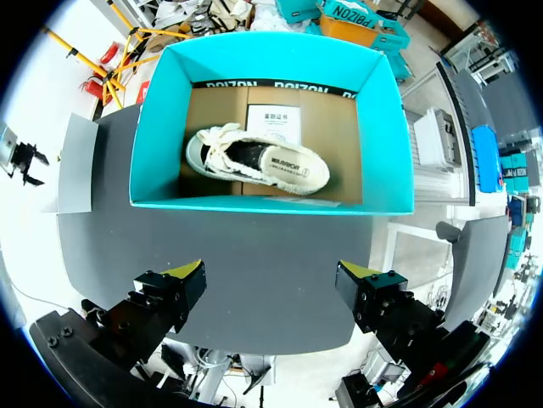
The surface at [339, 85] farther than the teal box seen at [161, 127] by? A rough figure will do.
~0.06 m
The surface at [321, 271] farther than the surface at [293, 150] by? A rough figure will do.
~0.06 m
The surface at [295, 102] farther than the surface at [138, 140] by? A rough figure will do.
~0.15 m
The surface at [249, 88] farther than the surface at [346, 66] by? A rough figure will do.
~0.09 m
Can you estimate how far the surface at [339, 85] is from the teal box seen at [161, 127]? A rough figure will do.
~0.36 m
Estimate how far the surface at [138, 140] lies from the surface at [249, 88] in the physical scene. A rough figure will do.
~0.26 m
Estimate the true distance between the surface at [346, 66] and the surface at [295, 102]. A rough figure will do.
~0.14 m
